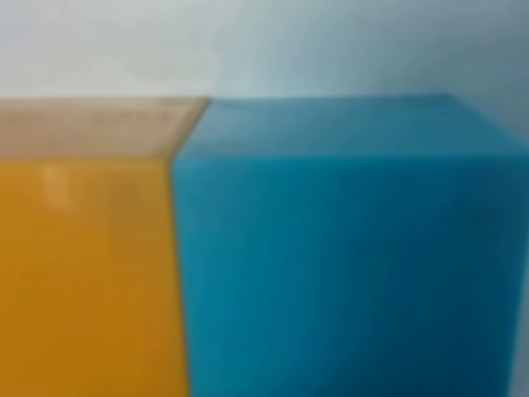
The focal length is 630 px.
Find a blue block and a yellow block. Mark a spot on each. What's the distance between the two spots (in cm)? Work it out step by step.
Blue block: pixel (352, 233), depth ≈ 7.5 cm
Yellow block: pixel (73, 360), depth ≈ 8.1 cm
Difference in the image plane ≈ 3.8 cm
Depth difference = 8.1 - 7.5 = 0.6 cm
Distance = √(difference in the image plane² + depth difference²) = √(3.8² + 0.6²) = 3.8 cm
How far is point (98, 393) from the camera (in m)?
0.08
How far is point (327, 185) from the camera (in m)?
0.07
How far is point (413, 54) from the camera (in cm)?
10.5
